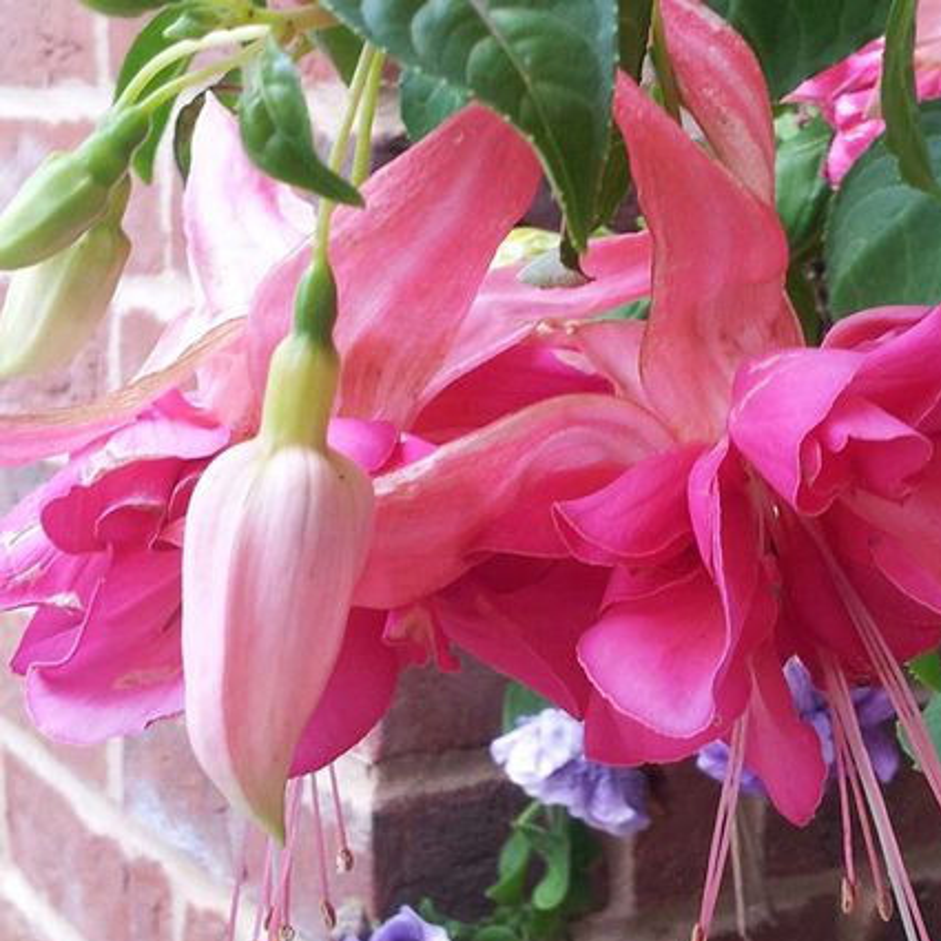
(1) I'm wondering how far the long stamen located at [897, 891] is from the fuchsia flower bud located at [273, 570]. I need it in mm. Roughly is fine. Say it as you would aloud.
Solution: one hundred sixteen millimetres
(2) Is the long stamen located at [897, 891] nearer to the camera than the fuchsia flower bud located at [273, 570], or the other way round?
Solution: the fuchsia flower bud
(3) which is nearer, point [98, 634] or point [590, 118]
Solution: point [590, 118]
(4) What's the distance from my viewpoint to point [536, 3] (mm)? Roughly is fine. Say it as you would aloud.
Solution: two hundred forty-six millimetres
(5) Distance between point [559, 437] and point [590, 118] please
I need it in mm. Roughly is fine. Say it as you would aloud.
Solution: forty-three millimetres
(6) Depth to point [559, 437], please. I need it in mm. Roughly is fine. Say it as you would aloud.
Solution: two hundred seventy-six millimetres
